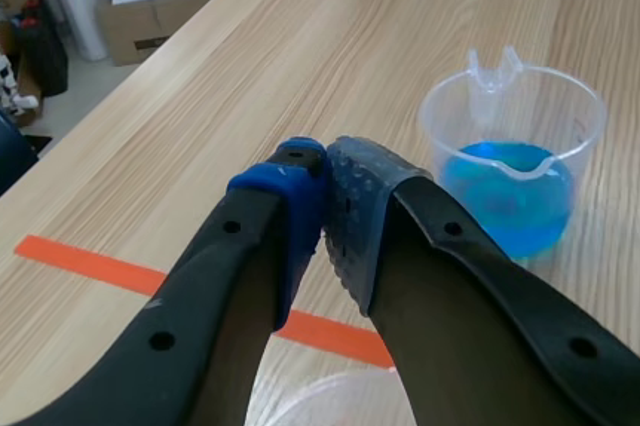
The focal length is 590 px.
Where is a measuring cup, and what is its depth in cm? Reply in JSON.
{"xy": [513, 131], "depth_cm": 35.9}
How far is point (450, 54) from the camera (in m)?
0.531
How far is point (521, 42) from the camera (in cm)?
52.3
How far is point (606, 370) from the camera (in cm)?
6.2
